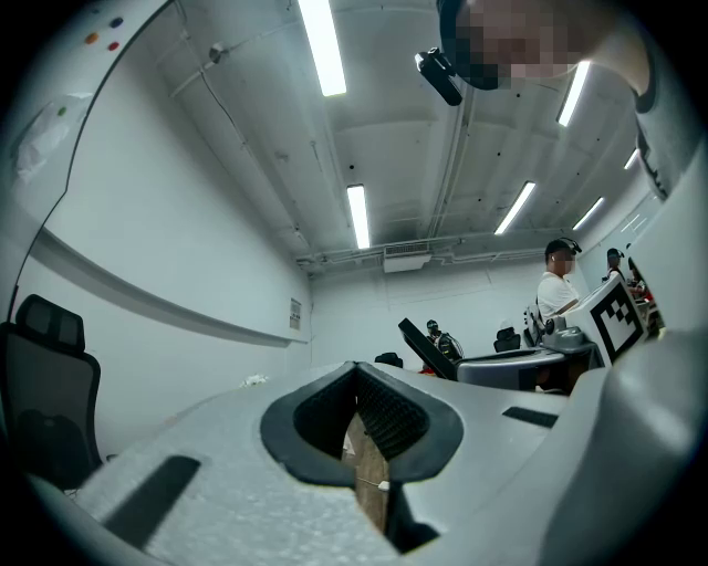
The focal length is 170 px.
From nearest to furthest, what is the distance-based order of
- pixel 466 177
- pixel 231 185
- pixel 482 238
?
pixel 231 185 → pixel 466 177 → pixel 482 238

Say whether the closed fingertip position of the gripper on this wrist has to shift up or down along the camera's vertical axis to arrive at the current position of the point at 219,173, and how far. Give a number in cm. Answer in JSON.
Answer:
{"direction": "up", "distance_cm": 127.2}

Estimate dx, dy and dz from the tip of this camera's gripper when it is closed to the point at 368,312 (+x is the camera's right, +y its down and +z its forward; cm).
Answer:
(31.6, 63.9, 341.8)

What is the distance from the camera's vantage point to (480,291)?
3.357m

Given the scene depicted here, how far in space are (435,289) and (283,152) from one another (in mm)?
3721

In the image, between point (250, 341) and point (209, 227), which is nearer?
point (209, 227)

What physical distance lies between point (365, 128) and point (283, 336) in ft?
10.258

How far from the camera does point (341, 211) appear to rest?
2627mm

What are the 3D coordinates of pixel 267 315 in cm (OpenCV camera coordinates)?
(-121.0, 49.8, 215.6)

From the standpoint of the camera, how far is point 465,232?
3.609 m

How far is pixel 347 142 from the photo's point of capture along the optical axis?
1723 mm

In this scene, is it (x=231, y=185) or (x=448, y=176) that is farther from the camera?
(x=448, y=176)

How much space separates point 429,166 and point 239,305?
3146 millimetres

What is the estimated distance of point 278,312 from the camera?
2448mm

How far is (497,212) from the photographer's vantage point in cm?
297.0

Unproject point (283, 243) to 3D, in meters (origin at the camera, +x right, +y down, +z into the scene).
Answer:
(-1.272, -0.663, 2.867)

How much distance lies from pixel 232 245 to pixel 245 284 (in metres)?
0.478

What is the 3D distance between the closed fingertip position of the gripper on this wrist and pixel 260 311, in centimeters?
230.6

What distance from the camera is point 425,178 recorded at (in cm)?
225.5

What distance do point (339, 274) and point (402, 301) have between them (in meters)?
1.574

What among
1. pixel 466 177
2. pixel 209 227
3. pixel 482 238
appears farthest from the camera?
pixel 482 238

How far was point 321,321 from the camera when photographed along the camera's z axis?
11.735ft

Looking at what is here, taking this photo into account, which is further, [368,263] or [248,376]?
[368,263]

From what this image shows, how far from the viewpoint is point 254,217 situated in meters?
2.086

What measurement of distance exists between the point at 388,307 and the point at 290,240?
2392 millimetres

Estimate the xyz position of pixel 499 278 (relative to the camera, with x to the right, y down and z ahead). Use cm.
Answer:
(362.3, -5.2, 338.6)

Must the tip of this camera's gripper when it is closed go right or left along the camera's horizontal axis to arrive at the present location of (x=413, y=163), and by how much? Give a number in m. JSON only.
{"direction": "right", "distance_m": 0.839}
